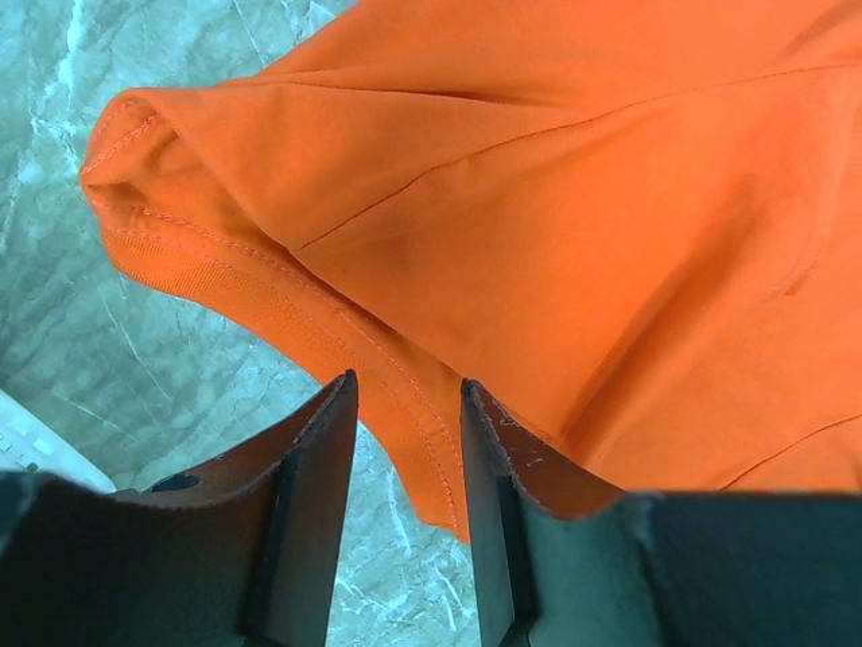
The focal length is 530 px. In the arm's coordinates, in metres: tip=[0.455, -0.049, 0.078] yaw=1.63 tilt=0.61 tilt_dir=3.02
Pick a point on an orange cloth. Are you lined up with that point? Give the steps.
Orange cloth: pixel (585, 208)
Where the gripper would land, going straight down: (396, 331)
Gap right in the picture ≈ 0.073 m
Gap up in the picture ≈ 0.047 m
Picture right, in the arm's axes = (cos(yaw), sin(yaw)) = (cos(1.63), sin(1.63)) = (-0.059, 0.998)
Picture up, in the arm's axes = (-sin(yaw), cos(yaw)) = (-0.998, -0.059)
Move = gap right × picture right + gap up × picture up = 0.073 × (-0.059, 0.998) + 0.047 × (-0.998, -0.059) = (-0.051, 0.070) m
Target = tip + move = (0.455, -0.049) + (-0.051, 0.070) = (0.404, 0.021) m
Length of the move = √((-0.051)² + 0.070²) = 0.087 m
Lined up (within 0.02 m)? 0.087 ≥ 0.02, so no
